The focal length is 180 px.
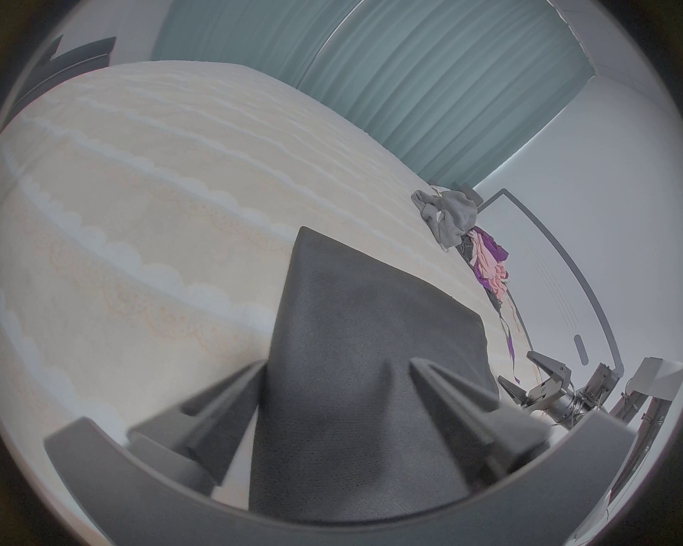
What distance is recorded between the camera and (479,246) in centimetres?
53.0

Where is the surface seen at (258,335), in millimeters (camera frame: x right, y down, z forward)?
(-45, 34, 93)

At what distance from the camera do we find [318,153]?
0.924ft

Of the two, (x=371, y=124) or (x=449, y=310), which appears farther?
(x=371, y=124)

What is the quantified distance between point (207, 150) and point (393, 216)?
0.285 meters

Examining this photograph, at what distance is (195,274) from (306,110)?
0.651m

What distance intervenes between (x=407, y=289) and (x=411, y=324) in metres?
0.039

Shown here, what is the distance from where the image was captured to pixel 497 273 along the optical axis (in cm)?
52.8

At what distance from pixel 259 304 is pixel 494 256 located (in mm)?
702

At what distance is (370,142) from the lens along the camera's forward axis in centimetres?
77.1

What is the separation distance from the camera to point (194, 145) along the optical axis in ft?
0.427

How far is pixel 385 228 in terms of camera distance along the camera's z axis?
0.859 feet

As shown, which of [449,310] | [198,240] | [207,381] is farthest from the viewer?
[449,310]

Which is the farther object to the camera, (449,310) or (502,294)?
(502,294)

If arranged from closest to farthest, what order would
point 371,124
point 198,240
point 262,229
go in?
point 198,240 → point 262,229 → point 371,124

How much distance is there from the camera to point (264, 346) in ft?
0.300

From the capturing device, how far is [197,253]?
93mm

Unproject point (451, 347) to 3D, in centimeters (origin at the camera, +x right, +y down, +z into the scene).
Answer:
(12.2, 8.2, 17.8)

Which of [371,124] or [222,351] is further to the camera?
[371,124]

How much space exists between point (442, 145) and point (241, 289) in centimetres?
176.4

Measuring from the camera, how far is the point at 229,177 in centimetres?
13.8

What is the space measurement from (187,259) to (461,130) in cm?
182.1

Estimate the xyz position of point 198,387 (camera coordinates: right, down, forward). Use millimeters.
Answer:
(-65, 52, 62)
